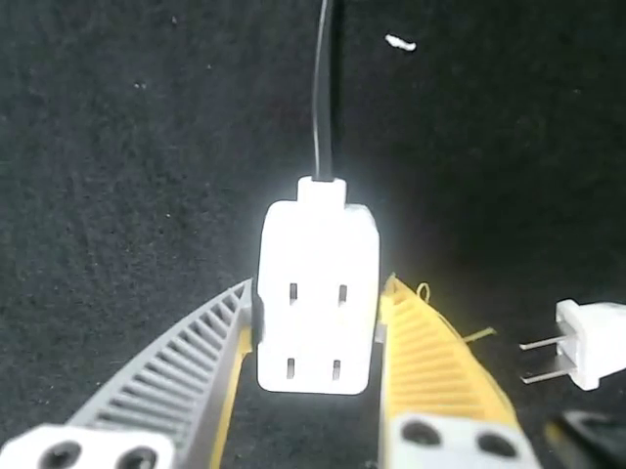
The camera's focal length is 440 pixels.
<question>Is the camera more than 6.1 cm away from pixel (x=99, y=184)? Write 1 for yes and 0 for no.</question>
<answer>1</answer>
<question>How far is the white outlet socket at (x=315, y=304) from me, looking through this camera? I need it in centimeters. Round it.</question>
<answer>12 cm</answer>
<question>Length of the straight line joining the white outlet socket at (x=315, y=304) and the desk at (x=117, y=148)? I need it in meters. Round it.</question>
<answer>0.07 m</answer>
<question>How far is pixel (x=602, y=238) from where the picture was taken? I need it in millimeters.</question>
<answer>124 mm</answer>
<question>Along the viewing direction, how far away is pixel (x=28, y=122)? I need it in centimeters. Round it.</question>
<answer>12 cm</answer>
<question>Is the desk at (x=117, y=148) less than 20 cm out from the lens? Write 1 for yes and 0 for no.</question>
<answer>1</answer>
